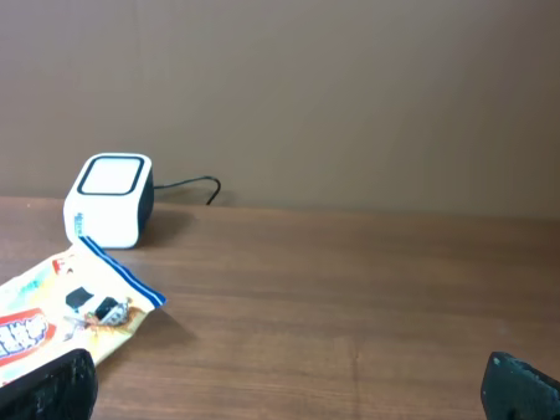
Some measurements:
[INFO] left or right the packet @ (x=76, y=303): Left.
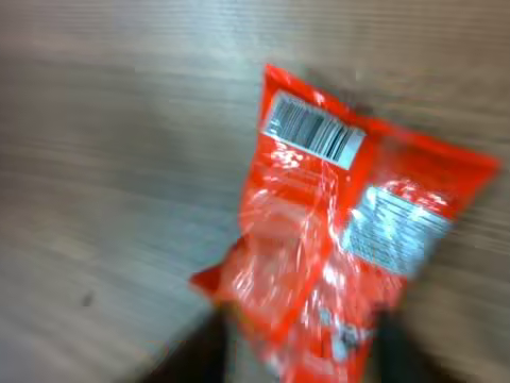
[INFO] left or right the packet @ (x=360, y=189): Right.
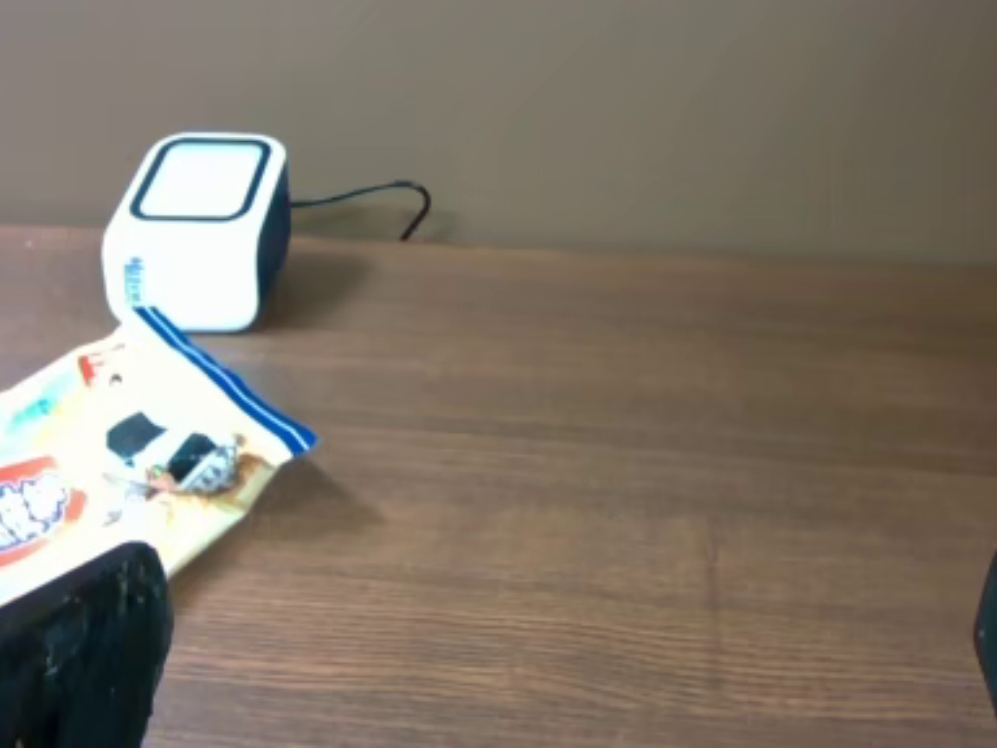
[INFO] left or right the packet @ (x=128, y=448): Left.
